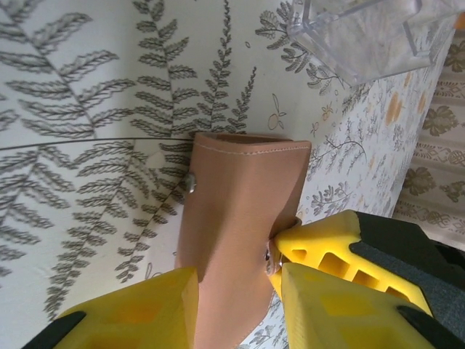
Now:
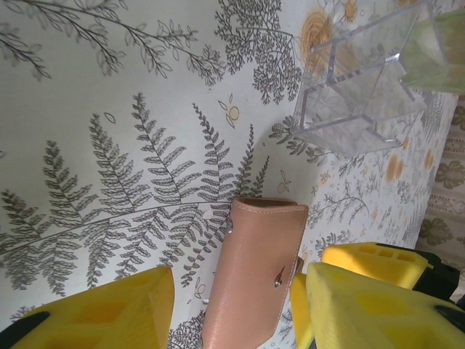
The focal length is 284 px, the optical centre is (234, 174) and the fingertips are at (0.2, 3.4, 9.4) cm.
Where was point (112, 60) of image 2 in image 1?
out of view
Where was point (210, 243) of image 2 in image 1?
[164, 209]
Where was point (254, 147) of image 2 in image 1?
[232, 46]
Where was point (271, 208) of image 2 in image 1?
[263, 145]
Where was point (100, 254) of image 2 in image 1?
out of view
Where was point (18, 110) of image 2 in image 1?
out of view
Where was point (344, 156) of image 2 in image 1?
[350, 85]
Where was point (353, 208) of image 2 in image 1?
[353, 155]
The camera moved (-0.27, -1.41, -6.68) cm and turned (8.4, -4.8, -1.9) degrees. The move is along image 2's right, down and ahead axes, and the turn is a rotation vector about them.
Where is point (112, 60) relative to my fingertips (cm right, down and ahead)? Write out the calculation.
Match in image 1: out of view, so can't triangulate
Depth by eye ≈ 10.7 cm
Right of the camera = (x − centre x) × depth ÷ focal length = (112 − 234) × 10.7 ÷ 284 = -4.6 cm
Down from the camera = (y − centre y) × depth ÷ focal length = (60 − 174) × 10.7 ÷ 284 = -4.3 cm
From the fingertips = (right, down, depth) − fingertips = (-4.6, -4.3, 10.7) − (0.2, 3.4, 9.4) = (-4.8, -7.7, 1.3) cm
If I closed now, would that point be between the fingertips? no
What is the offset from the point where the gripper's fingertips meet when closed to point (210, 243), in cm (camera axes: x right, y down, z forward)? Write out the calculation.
Match in image 1: (164, 209)
Lens distortion: small
With the camera's turn undone = (164, 209) rotated by (-8.4, 4.8, 1.9) degrees = (185, 249)
Shift in x = 185 − 210 = -25 px
Pixels from centre = 185 − 234 = -49 px
Depth = (focal length × move right − pixels from centre × move ahead) ÷ shift = (284 × (-0.27) − (-49) × (-6.68)) ÷ (-25) = (-76.68 − 327.32) ÷ (-25) = -404 ÷ (-25) = 16.2 cm
Right of the camera = (x − centre x) × depth ÷ focal length = (210 − 234) × 16.2 ÷ 284 = -1.4 cm
Down from the camera = (y − centre y) × depth ÷ focal length = (243 − 174) × 16.2 ÷ 284 = 3.9 cm
From the fingertips = (right, down, depth) − fingertips = (-1.4, 3.9, 16.2) − (0.2, 3.4, 9.4) = (-1.6, 0.5, 6.8) cm
If I closed now, would that point be between the fingertips? no
